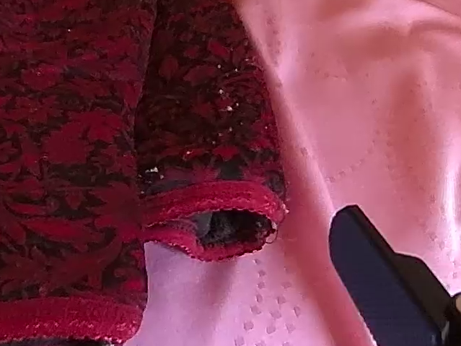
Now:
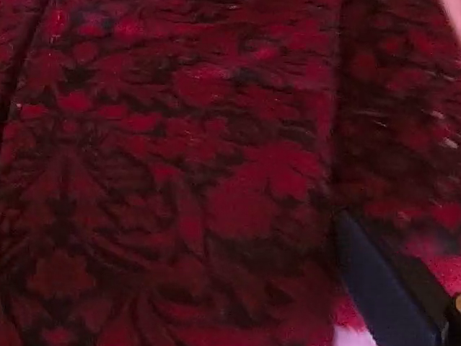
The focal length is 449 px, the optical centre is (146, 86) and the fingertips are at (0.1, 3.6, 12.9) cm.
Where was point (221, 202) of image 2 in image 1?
[52, 144]
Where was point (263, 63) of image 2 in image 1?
[86, 64]
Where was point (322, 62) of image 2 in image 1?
[131, 62]
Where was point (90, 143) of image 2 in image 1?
out of view
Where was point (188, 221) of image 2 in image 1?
[29, 156]
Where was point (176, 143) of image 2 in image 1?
[22, 111]
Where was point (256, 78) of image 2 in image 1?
[80, 73]
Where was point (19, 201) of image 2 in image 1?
out of view
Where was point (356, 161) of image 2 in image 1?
[158, 126]
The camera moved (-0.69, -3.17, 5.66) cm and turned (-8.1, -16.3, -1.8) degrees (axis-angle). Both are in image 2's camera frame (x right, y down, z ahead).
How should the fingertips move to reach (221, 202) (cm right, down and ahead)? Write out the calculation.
Match in image 1: (52, 144)
Lens distortion: small
Without the rotation = (52, 144) rotated by (8.1, 16.3, 1.8) degrees = (181, 78)
Parallax in y = 78 - 202 = -124 px
Pixels from centre = 78 - 86 = -8 px
Depth = (focal length * move down - pixels from centre * move ahead) / parallax = (449 * (-3.17) - (-8) * 5.66) / (-124) = (-1423.33 - (-45.28)) / (-124) = -1378.05 / (-124) = 11.1 cm
Right of the camera = (x - centre x) * depth / focal length = (221 - 146) * 11.1 / 449 = 1.9 cm
Down from the camera = (y - centre y) * depth / focal length = (202 - 86) * 11.1 / 449 = 2.9 cm
Offset = (right, down, depth) - fingertips = (1.9, 2.9, 11.1) - (0.1, 3.6, 12.9) = (1.8, -0.7, -1.8) cm
Would closing now pinch that exact spot? maybe
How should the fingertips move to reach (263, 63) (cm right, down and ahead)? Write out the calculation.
Match in image 1: (86, 64)
Lens distortion: small
Without the rotation = (86, 64) rotated by (8.1, 16.3, 1.8) degrees = (217, -1)
Parallax in y = -1 - 63 = -64 px
Pixels from centre = -1 - 86 = -87 px
Depth = (focal length * move down - pixels from centre * move ahead) / parallax = (449 * (-3.17) - (-87) * 5.66) / (-64) = (-1423.33 - (-492.42)) / (-64) = -930.91 / (-64) = 14.5 cm
Right of the camera = (x - centre x) * depth / focal length = (263 - 146) * 14.5 / 449 = 3.8 cm
Down from the camera = (y - centre y) * depth / focal length = (63 - 86) * 14.5 / 449 = -0.7 cm
Offset = (right, down, depth) - fingertips = (3.8, -0.7, 14.5) - (0.1, 3.6, 12.9) = (3.7, -4.3, 1.6) cm
Would closing now pinch that exact spot? no
